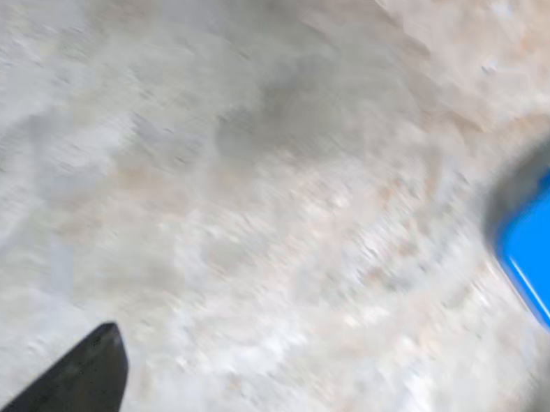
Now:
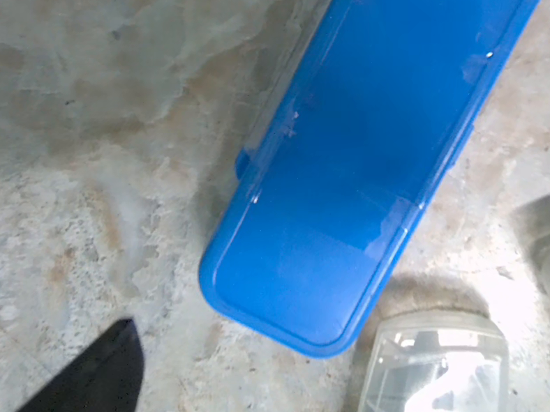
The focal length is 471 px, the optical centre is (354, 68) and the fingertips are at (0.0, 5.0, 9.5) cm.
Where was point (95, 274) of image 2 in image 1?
[407, 205]
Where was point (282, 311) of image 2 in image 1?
[546, 290]
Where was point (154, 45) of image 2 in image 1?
[502, 87]
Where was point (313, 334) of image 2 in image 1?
out of view
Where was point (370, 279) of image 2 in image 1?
out of view
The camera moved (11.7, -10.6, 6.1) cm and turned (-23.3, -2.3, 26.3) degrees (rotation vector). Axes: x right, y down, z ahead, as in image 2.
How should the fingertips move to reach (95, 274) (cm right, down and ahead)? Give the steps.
Same point in image 1: (407, 205)
Lens distortion: small
With the camera's turn undone = (407, 205) rotated by (23.3, 2.3, -26.3) degrees = (436, -25)
Parallax in x = 436 - 95 = 341 px
Pixels from centre = 436 - 354 = 82 px
Depth = (focal length * move right - pixels from centre * move ahead) / parallax = (471 * 11.7 - 82 * 6.1) / 341 = (5510.7 - 500.2) / 341 = 5010.5 / 341 = 14.7 cm
Right of the camera ~ -8.1 cm
Down from the camera ~ 6.0 cm
Offset = (right, down, depth) - fingertips = (-8.1, 6.0, 14.7) - (0.0, 5.0, 9.5) = (-8.1, 1.0, 5.2) cm
Is that point where the fingertips would close? no
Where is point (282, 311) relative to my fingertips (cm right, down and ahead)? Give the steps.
Same point in image 1: (546, 290)
Lens distortion: small
With the camera's turn undone = (546, 290) rotated by (23.3, 2.3, -26.3) degrees = (589, -12)
Parallax in y = -12 - 311 = -323 px
Pixels from centre = -12 - 68 = -80 px
Depth = (focal length * move down - pixels from centre * move ahead) / parallax = (471 * (-10.6) - (-80) * 6.1) / (-323) = (-4992.6 - (-488)) / (-323) = -4504.6 / (-323) = 13.9 cm
Right of the camera ~ -2.1 cm
Down from the camera ~ 6.7 cm
Offset = (right, down, depth) - fingertips = (-2.1, 6.7, 13.9) - (0.0, 5.0, 9.5) = (-2.1, 1.7, 4.4) cm
Is that point where the fingertips would close? no
